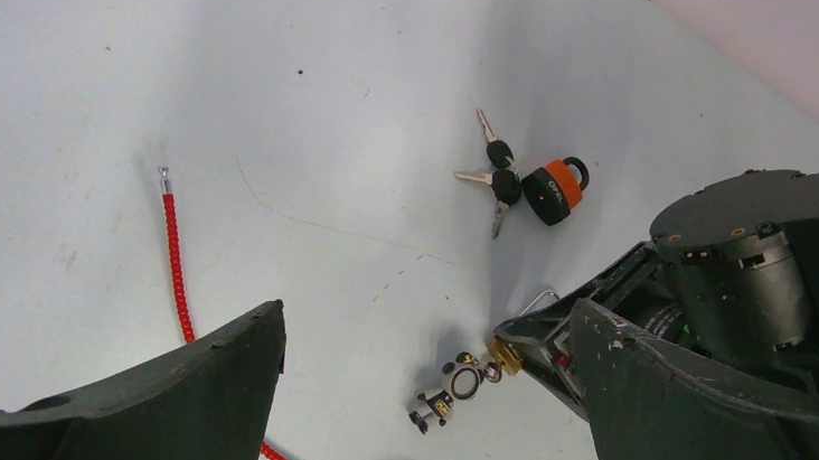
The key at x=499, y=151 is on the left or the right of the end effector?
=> right
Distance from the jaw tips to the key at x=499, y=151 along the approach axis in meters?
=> 0.234 meters
